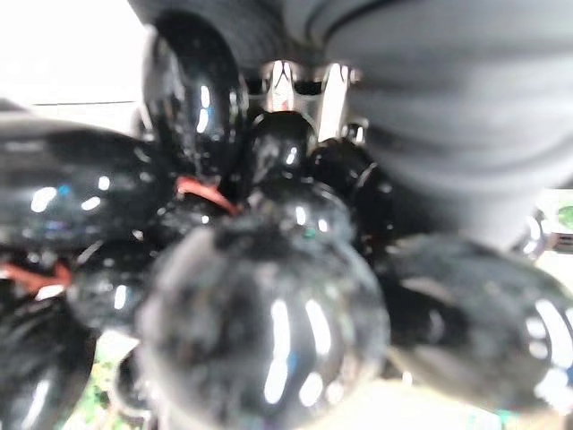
What distance is point 357,90 from the camera at? Use millimeters. Tell me briefly.
The camera sees point 357,90 at a depth of 64 millimeters.

What distance separates point 209,44 from the camera? Use millimeters. Tell me briefly.
From the lens, point 209,44 is about 60 millimeters away.

Give me the range from the camera to point 440,90. Use millimeters. Tell me briefly.
From the viewpoint of this photo, point 440,90 is 52 millimeters away.

Give the depth of point 391,16 relative to the camera. Use millimeters. Tell me briefly.
Point 391,16 is at a depth of 47 millimeters.

Let me check the distance from point 391,16 to point 47,213. Use millimeters. Tell me briefly.
In the real scene, point 391,16 and point 47,213 are separated by 69 millimeters, point to point.

